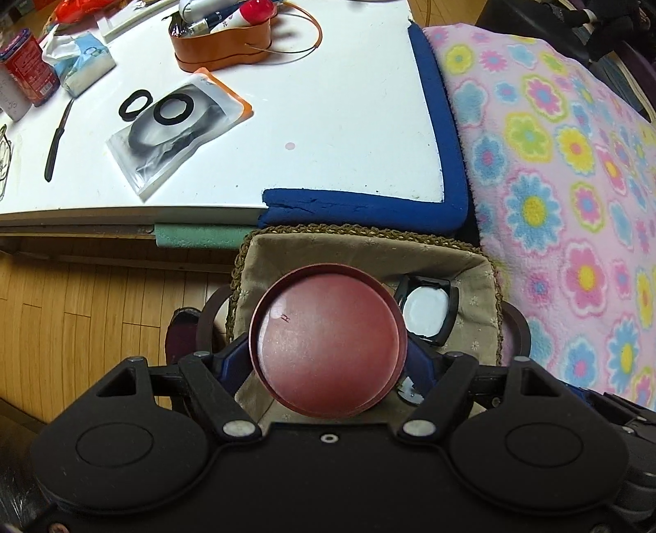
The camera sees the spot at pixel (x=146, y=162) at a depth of 26.7cm.
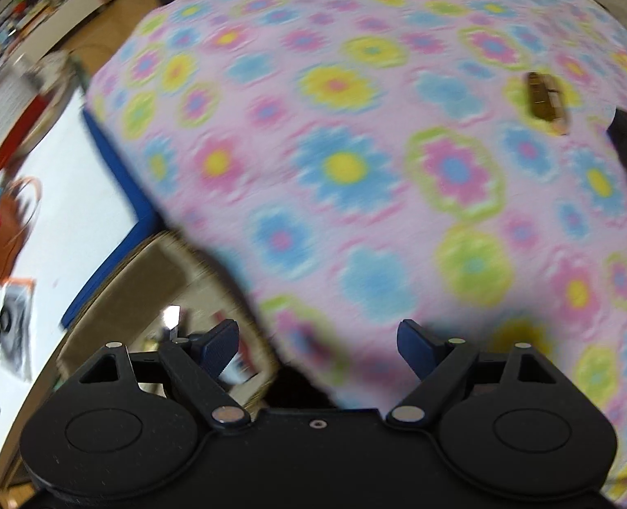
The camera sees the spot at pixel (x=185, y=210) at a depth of 24.9cm.
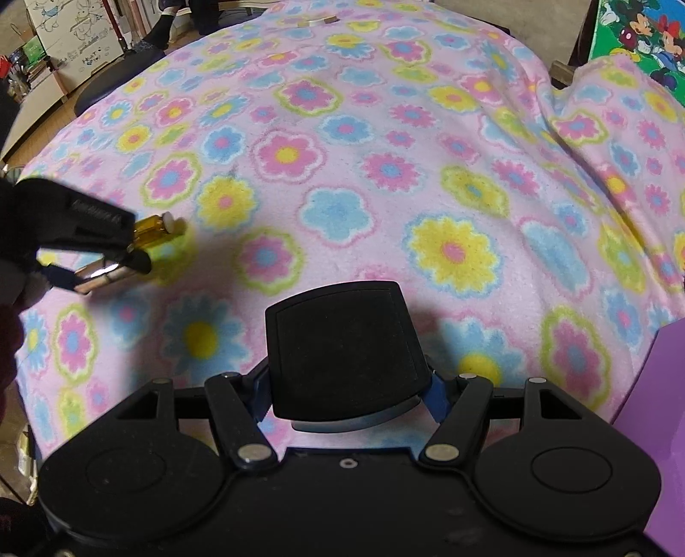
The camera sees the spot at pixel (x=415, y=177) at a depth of 23.8cm.
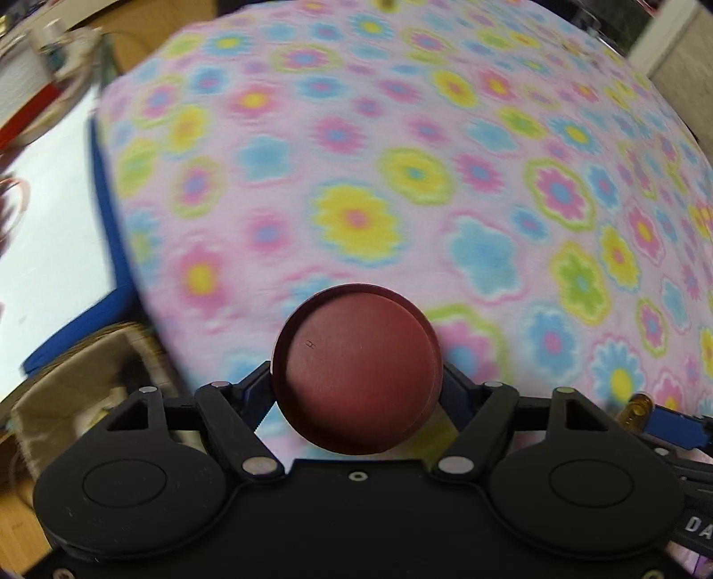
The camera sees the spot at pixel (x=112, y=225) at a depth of 29.8cm.
